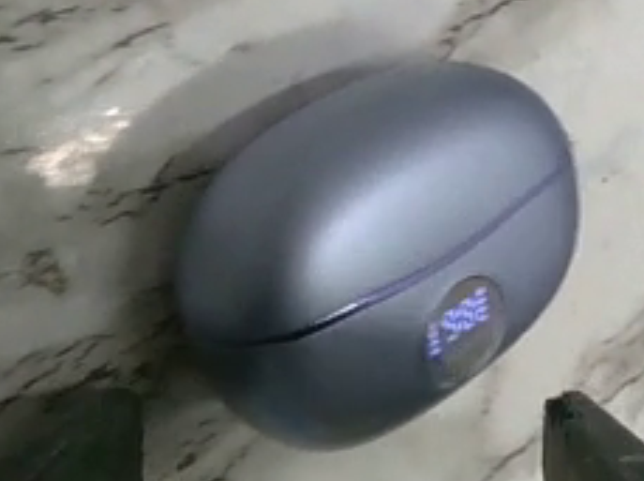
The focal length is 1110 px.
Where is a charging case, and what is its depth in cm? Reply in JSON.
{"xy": [386, 237], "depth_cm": 13.9}
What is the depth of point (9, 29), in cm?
12.9
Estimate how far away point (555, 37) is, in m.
0.19
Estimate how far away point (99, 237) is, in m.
0.14
